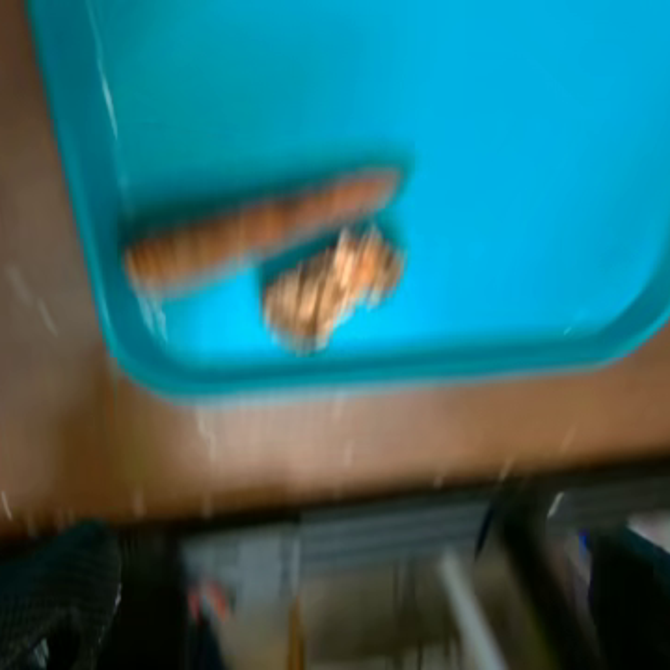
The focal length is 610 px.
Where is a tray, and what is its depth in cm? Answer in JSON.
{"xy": [568, 114], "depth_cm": 27.1}
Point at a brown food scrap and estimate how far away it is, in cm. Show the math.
Pixel: (341, 280)
Edges: (274, 332), (386, 243)
Apparent size = sqrt((386 - 274)^2 + (332 - 243)^2) = 143 px
Physical size ≈ 6.5 cm
Distance = focal length * physical size / apparent size = 610 * 6.5 / 143 = 27.7 cm
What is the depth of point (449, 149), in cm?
26.9
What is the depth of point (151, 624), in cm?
32.1
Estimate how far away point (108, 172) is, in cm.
24.1
